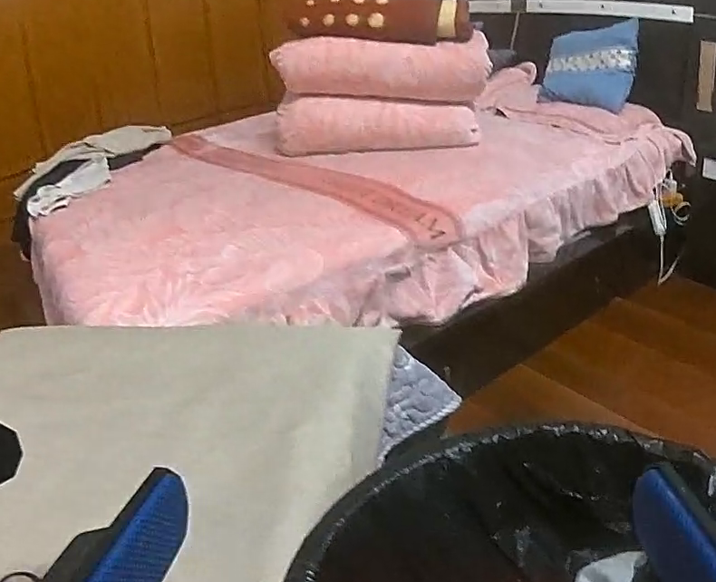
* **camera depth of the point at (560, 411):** 118.7 centimeters
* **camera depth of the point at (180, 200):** 134.6 centimeters
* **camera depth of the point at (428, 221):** 109.8 centimeters
